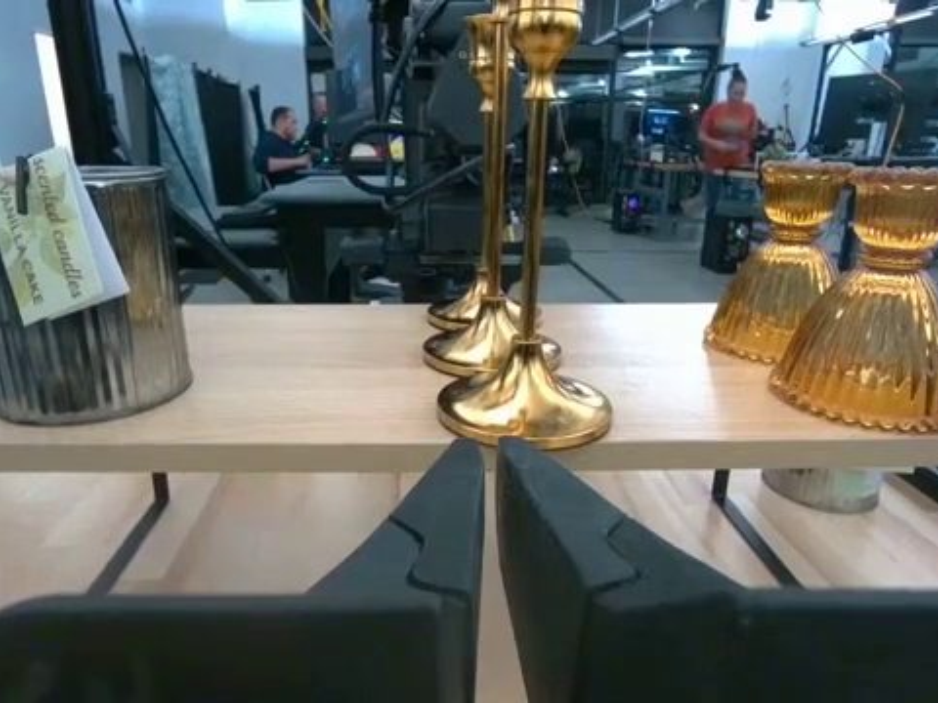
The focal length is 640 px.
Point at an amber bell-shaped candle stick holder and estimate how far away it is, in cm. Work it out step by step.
Pixel: (872, 364)
Edge pixels: (870, 425), (879, 168)
Apparent span = √((879 - 870)² + (425 - 168)²) = 257 px
Real span ≈ 9.5 cm
Distance = focal length × real span / apparent span = 640 × 9.5 / 257 = 23.7 cm
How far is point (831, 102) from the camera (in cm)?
385.0
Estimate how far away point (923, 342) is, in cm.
23.3
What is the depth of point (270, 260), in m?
1.20
